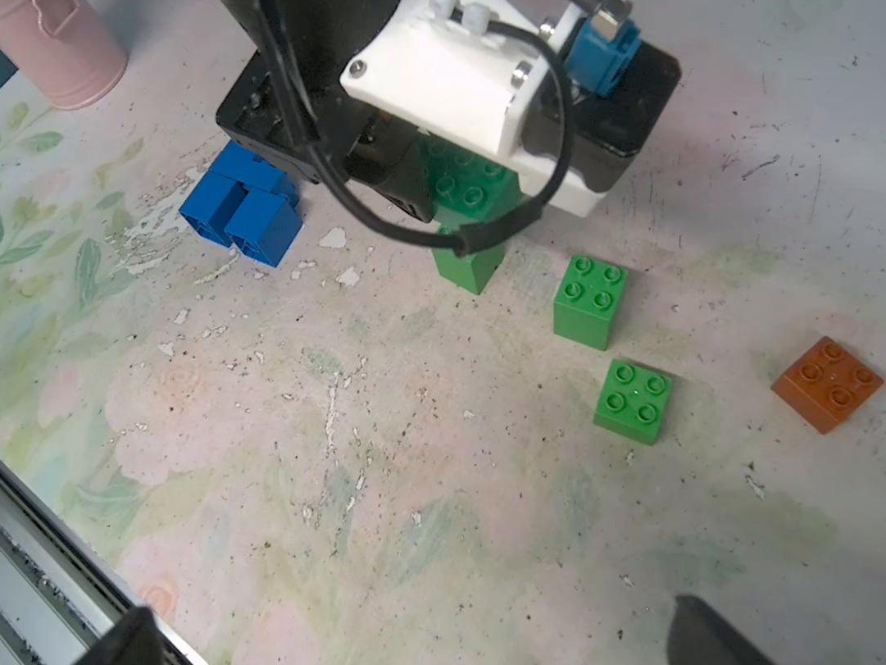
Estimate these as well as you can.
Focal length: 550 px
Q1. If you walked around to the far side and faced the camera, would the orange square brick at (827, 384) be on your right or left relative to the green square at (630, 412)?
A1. left

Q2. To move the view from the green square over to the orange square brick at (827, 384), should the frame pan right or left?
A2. right

